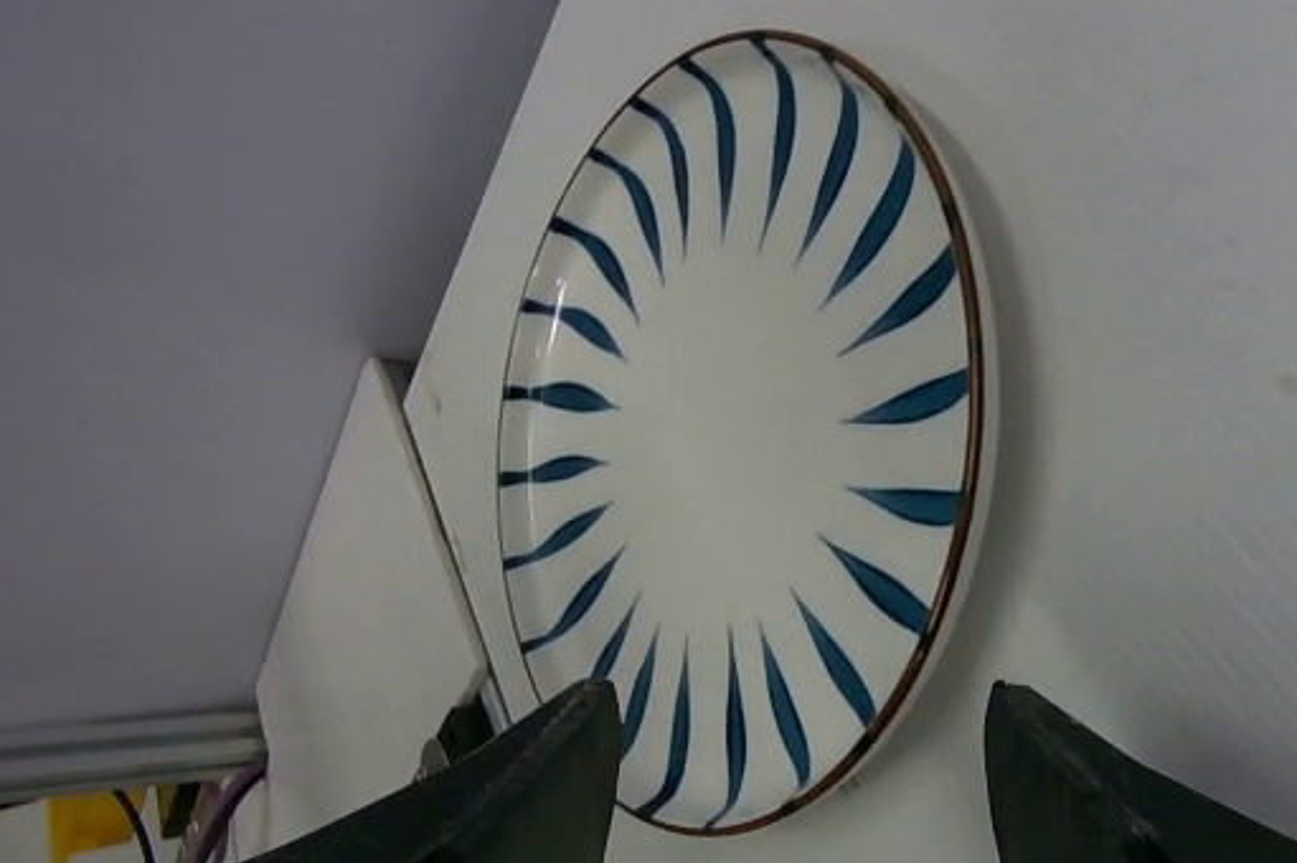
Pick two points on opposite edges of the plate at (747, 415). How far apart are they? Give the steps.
True size ≈ 19.4 cm
Edge pixels: (730, 832), (762, 30)
Size in pixels = √((762 − 730)² + (832 − 30)²) = 803 px
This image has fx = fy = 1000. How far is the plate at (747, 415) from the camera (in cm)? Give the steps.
Depth = focal length × true size ÷ size in pixels = 1000 × 19.4 ÷ 803 = 24.2 cm
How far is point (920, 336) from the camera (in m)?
0.21
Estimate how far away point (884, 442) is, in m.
0.22
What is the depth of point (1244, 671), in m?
0.17
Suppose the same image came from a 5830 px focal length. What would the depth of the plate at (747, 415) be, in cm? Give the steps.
Depth = focal length × true size ÷ size in pixels = 5830 × 19.4 ÷ 803 = 140.8 cm
